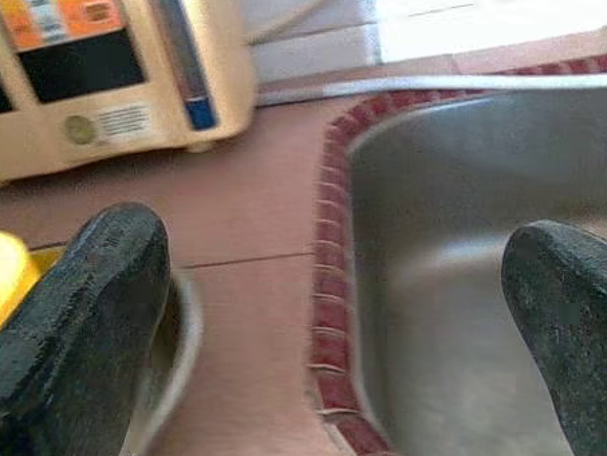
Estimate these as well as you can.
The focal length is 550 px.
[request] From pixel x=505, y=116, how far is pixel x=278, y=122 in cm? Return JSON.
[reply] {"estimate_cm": 17.1}
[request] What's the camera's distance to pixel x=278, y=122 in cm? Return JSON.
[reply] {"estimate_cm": 40.9}
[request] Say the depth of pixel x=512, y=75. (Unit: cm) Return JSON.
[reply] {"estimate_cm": 40.6}
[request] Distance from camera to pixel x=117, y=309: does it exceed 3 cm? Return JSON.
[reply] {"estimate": true}
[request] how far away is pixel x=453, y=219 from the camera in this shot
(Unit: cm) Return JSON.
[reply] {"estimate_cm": 45.0}
